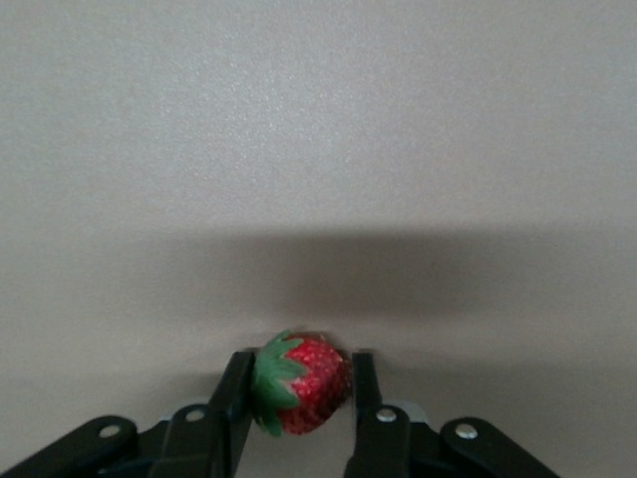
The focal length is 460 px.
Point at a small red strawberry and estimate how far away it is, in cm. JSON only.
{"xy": [300, 376], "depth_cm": 14.0}
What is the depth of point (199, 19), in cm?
15.3
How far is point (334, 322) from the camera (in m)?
0.157
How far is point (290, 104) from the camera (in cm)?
15.4
